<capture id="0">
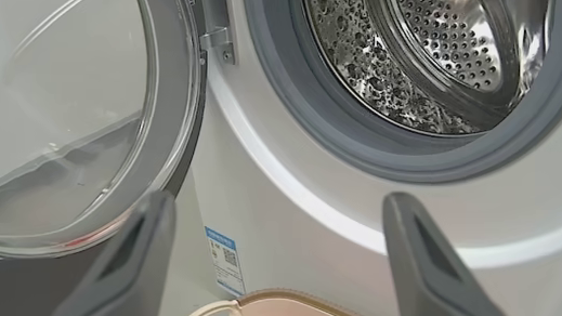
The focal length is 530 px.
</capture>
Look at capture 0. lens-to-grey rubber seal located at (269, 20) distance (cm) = 53
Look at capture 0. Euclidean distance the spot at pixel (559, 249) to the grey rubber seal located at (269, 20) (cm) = 32
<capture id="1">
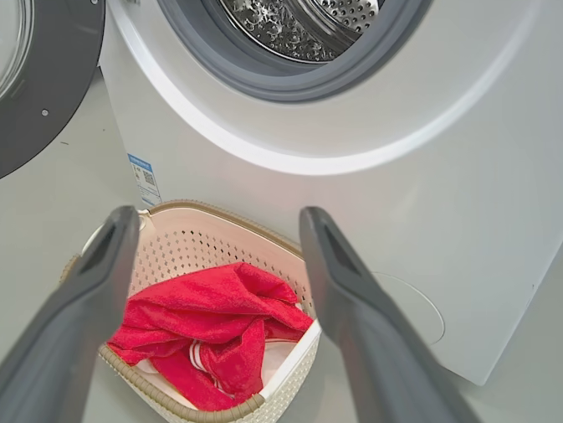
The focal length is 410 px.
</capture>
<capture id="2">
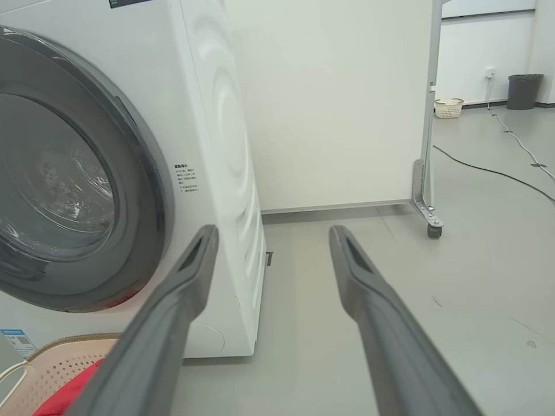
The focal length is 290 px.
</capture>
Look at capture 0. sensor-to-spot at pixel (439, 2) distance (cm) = 74
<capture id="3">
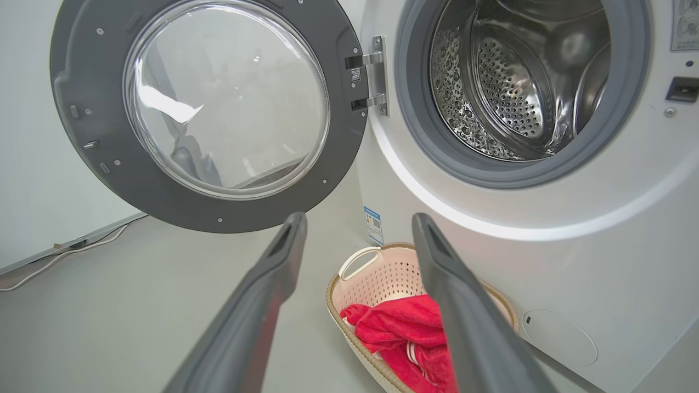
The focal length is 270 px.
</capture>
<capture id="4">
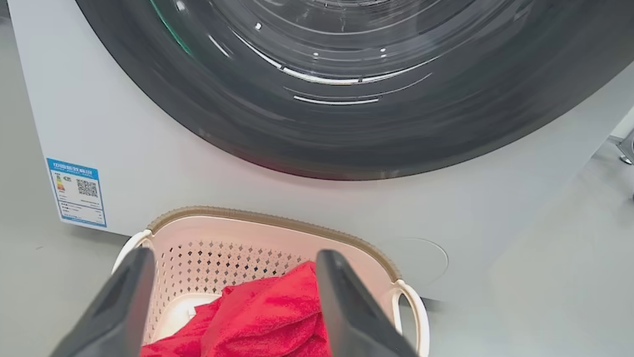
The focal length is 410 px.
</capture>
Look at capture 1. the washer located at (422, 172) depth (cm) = 38
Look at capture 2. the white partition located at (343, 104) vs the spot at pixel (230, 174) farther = white partition located at (343, 104)
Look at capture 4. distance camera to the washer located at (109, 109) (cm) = 39
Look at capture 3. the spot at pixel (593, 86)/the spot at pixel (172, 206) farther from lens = spot at pixel (593, 86)
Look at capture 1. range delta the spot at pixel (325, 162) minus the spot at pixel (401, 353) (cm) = 37
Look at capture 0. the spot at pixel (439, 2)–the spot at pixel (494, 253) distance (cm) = 41
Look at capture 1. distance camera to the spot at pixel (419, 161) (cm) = 37
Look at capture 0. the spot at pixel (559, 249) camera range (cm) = 40
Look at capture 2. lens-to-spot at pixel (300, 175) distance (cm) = 106
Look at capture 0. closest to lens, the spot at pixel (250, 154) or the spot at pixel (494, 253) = spot at pixel (494, 253)
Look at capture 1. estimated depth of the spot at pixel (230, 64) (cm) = 44
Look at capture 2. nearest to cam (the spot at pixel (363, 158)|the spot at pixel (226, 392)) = spot at pixel (226, 392)
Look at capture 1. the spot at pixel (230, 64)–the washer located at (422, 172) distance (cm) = 22
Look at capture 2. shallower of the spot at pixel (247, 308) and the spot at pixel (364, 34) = spot at pixel (247, 308)
